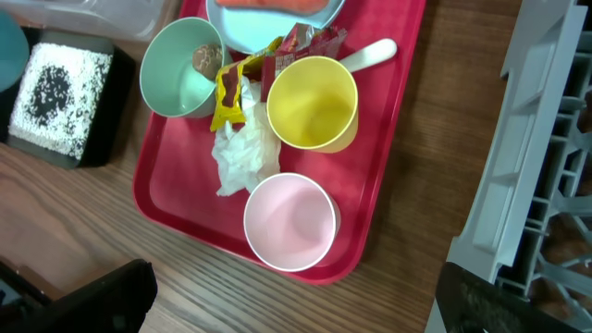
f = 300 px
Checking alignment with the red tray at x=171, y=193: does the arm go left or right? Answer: Left.
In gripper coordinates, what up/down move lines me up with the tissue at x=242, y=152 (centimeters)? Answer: 3.8 centimeters down.
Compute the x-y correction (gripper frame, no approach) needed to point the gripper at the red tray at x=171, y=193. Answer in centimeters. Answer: 15.6 centimeters left and 11.9 centimeters down.
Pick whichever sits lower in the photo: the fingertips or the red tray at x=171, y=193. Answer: The fingertips.
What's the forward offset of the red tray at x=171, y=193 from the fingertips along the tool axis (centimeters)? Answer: 25.8 centimeters.
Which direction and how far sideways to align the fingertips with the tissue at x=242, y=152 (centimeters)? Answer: 5.0 centimeters left.
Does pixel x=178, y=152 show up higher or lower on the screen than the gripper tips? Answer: Higher.
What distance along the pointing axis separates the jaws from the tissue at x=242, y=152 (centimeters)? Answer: 19.9 centimeters.
